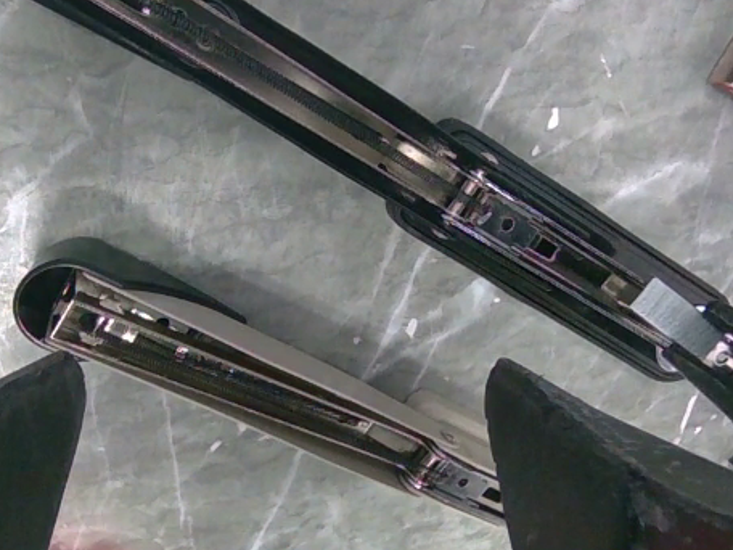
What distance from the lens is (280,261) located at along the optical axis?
21.8 centimetres

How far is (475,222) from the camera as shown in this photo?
20.1 centimetres

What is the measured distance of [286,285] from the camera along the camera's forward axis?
222 mm

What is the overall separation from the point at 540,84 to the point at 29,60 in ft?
0.487

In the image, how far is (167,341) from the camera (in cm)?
18.9

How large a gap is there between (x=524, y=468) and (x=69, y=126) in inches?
5.65

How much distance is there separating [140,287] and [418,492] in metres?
0.120

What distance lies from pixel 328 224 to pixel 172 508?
12.0cm

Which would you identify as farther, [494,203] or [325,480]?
[325,480]

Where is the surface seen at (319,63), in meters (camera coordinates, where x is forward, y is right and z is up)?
(0.176, -0.012, 0.054)

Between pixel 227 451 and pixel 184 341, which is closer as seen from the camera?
pixel 184 341

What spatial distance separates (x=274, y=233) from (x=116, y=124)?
0.056 m

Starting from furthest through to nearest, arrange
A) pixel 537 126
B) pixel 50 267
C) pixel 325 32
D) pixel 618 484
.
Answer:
pixel 537 126, pixel 325 32, pixel 50 267, pixel 618 484

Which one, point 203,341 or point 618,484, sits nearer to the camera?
point 618,484

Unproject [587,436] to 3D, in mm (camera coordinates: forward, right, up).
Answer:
(100, 31, -23)

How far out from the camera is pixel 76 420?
0.463ft

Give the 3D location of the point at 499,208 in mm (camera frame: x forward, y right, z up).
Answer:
(202, 37, 19)

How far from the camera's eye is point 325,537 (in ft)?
0.901

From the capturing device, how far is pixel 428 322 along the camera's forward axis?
0.805 ft

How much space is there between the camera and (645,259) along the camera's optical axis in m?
0.232

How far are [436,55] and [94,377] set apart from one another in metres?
0.145

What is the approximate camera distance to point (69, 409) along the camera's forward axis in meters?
0.136

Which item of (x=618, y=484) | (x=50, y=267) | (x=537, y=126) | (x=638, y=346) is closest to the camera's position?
(x=618, y=484)
